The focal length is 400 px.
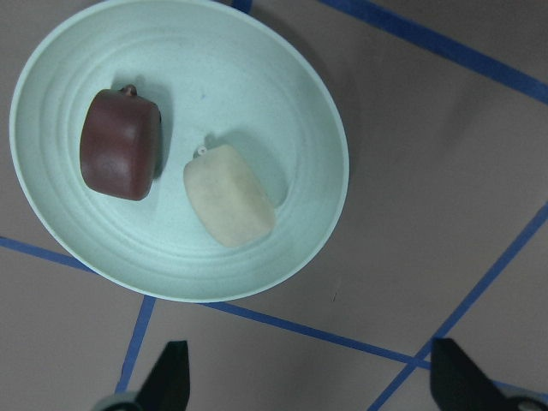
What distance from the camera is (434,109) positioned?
23.9 centimetres

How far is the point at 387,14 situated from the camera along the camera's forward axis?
0.21 m

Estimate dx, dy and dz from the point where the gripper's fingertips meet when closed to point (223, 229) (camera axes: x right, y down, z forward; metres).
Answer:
(-0.044, -0.044, 0.074)

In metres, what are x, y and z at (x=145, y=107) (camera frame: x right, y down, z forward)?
(-0.073, -0.054, 0.218)

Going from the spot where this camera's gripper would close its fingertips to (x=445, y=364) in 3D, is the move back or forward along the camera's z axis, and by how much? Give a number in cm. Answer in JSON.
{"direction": "back", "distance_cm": 2.8}

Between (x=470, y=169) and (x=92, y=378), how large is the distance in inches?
14.68

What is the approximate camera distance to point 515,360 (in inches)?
13.92

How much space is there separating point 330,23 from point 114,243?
205 millimetres

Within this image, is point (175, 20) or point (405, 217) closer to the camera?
point (175, 20)

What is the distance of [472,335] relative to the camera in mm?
338

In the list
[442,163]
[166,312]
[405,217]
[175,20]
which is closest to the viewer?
[175,20]

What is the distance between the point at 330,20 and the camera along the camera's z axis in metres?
0.22

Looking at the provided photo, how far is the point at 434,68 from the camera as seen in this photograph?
0.23m

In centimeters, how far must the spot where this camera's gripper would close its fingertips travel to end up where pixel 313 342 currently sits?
19.6

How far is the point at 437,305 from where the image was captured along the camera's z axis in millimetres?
321

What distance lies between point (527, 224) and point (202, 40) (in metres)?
0.25

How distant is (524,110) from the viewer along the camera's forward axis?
9.40 inches

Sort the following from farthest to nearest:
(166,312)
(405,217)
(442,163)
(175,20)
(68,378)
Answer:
(68,378), (166,312), (405,217), (442,163), (175,20)

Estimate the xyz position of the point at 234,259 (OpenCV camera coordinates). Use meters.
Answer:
(-0.032, 0.040, 0.290)

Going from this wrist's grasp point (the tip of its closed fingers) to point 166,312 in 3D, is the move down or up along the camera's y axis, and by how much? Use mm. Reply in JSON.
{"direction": "down", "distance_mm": 31}

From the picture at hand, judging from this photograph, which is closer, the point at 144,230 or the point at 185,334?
the point at 144,230

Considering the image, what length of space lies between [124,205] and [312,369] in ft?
0.73

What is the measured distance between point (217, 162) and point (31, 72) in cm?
10.7

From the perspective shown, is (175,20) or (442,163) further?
(442,163)

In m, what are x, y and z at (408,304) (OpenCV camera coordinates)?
(0.106, 0.081, 0.321)

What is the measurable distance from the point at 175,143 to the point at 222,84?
0.05 m

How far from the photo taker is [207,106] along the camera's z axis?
23.9 cm
